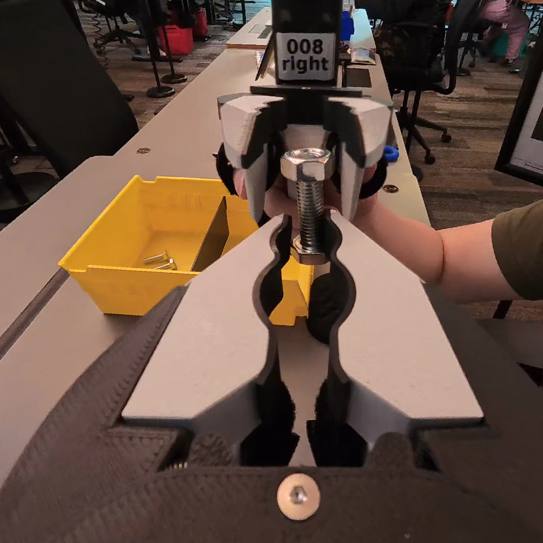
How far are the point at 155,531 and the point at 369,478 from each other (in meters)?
0.030

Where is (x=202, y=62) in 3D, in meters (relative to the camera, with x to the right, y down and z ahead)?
(-0.750, -2.387, 3.987)

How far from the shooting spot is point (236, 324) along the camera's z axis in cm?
8.6

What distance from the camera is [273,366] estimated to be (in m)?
0.076

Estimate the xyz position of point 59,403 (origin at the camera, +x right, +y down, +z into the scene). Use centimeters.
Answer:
(-3.9, 2.4, 7.4)

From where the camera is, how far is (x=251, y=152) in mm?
126

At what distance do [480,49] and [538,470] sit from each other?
17.788ft

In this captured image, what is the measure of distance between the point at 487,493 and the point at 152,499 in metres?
0.049

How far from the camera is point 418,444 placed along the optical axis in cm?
6.2

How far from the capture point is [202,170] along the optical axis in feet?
2.807

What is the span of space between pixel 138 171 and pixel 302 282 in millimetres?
525

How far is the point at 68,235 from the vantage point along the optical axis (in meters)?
0.660

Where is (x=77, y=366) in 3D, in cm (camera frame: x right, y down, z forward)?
(-22.7, 11.0, 46.8)

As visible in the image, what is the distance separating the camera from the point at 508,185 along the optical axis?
1.985 meters

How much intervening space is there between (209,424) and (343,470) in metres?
0.026

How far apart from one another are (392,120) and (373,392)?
1.178m

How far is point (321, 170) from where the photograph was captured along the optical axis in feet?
0.379

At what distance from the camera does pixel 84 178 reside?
2.633 feet
